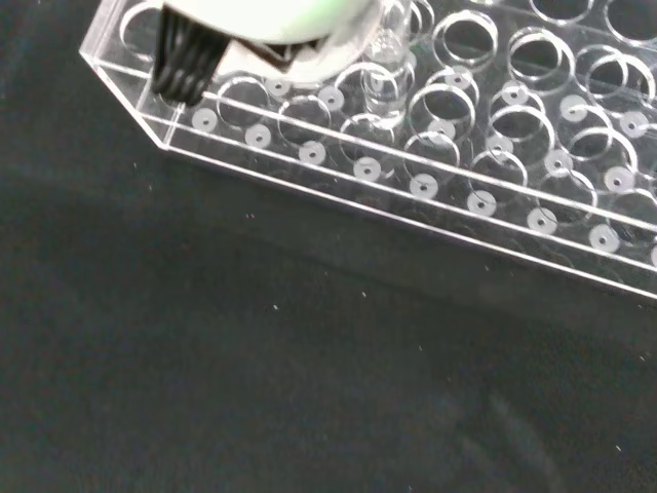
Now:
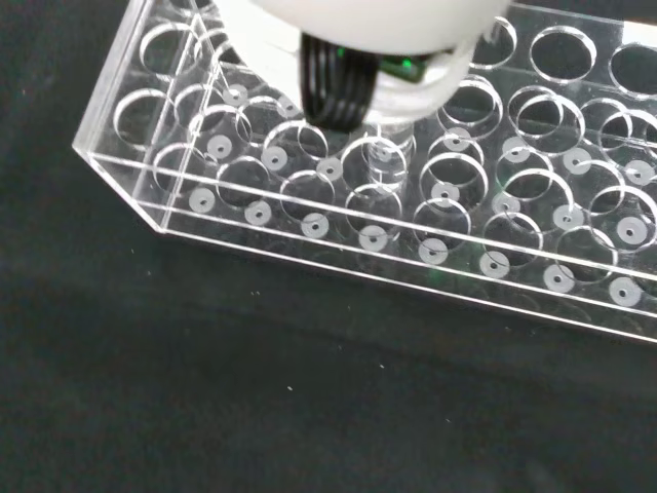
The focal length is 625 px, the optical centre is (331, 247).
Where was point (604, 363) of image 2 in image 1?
[577, 306]
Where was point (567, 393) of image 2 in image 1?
[538, 332]
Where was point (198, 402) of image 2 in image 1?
[189, 312]
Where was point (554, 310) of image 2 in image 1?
[536, 253]
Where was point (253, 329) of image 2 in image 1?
[245, 249]
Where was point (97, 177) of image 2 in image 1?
[104, 87]
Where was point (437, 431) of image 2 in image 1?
[411, 357]
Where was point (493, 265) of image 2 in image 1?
[480, 204]
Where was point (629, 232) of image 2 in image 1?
[617, 182]
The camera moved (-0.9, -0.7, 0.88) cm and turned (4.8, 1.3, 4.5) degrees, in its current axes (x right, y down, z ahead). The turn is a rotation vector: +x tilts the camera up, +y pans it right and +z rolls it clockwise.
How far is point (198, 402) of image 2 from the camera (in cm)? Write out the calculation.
In image 1: (189, 312)
Lens distortion: small
Corrected for the turn = (189, 312) rotated by (-4.8, -1.3, -4.5) degrees = (180, 378)
Disparity in y = 378 - 402 = -24 px
Pixels from centre = 378 - 247 = 131 px
Depth = (focal length * move down - pixels from centre * move ahead) / disparity = (625 * (-0.7) - 131 * 0.88) / (-24) = (-437.5 - 115.28) / (-24) = -552.78 / (-24) = 23.0 cm
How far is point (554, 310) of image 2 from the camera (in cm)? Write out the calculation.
In image 1: (536, 253)
Lens distortion: small
Corrected for the turn = (536, 253) rotated by (-4.8, -1.3, -4.5) degrees = (523, 290)
Disparity in x = 523 - 554 = -31 px
Pixels from centre = 523 - 331 = 192 px
Depth = (focal length * move right - pixels from centre * move ahead) / disparity = (625 * (-0.9) - 192 * 0.88) / (-31) = (-562.5 - 168.96) / (-31) = -731.46 / (-31) = 23.6 cm
